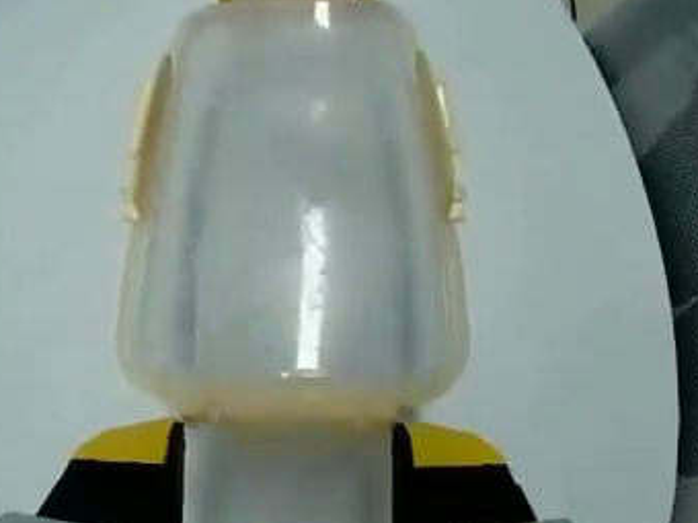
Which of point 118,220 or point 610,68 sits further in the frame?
point 610,68

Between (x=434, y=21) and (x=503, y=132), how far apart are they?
3.99 inches

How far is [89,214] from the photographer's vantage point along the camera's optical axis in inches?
7.92

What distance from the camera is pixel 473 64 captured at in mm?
258

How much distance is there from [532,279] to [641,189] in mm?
118

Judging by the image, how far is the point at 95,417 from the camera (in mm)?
169

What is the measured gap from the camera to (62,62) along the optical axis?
23.7 cm

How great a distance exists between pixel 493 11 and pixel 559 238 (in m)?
0.189

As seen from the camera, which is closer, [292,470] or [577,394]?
[292,470]

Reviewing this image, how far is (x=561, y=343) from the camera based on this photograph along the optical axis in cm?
20.0

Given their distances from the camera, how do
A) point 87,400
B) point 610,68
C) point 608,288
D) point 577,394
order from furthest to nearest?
point 610,68 > point 608,288 > point 577,394 > point 87,400

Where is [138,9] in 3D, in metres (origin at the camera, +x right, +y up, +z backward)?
(-0.155, 0.190, -0.259)

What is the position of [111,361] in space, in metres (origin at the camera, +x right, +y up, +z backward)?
(-0.109, -0.050, -0.178)

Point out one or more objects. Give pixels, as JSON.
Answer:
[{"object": "yellow latches", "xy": [140, 138]}, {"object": "clear container", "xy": [294, 210]}]

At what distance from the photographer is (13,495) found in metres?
0.147

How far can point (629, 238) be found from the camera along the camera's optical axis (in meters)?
0.224

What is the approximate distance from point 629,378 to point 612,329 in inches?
1.18

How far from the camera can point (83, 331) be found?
0.181 metres
